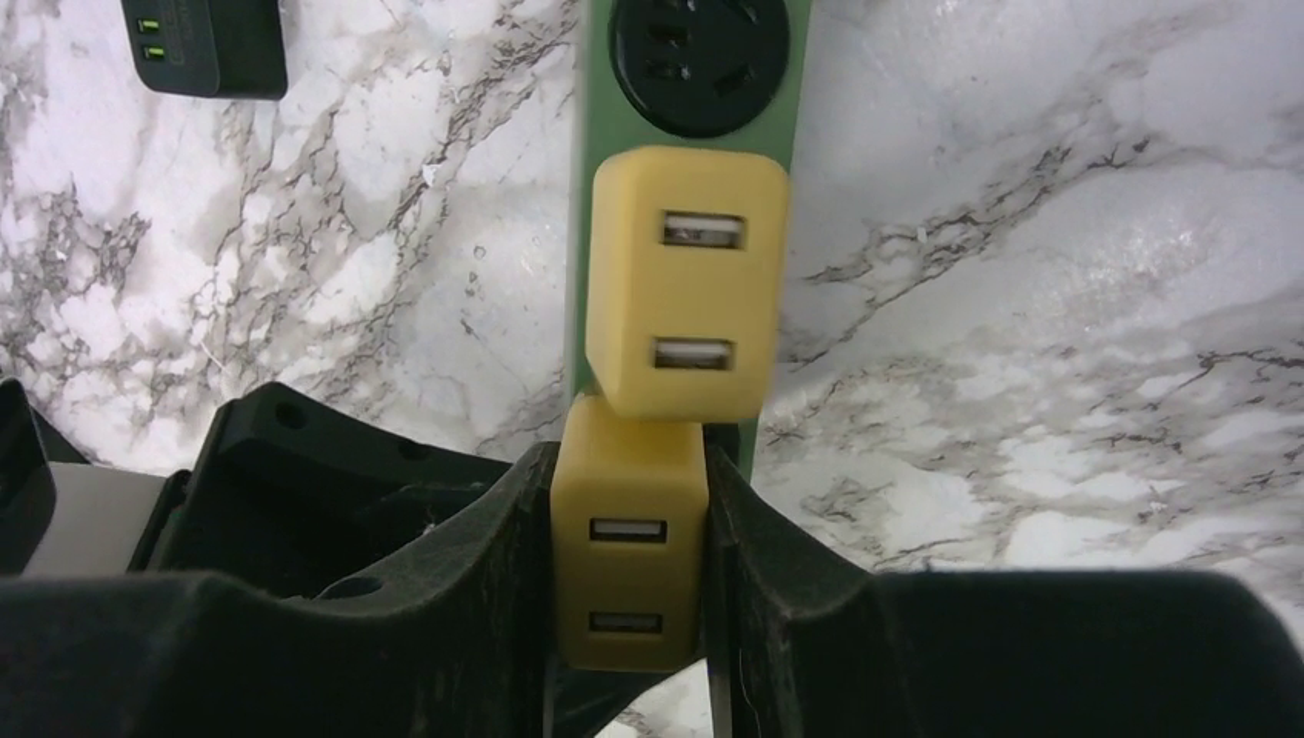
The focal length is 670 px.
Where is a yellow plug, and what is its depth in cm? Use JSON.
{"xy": [691, 203], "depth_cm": 10.7}
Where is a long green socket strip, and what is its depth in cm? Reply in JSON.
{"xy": [612, 129], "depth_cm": 13.4}
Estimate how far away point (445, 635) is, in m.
0.07
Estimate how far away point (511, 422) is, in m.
0.30
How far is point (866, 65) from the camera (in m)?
0.20
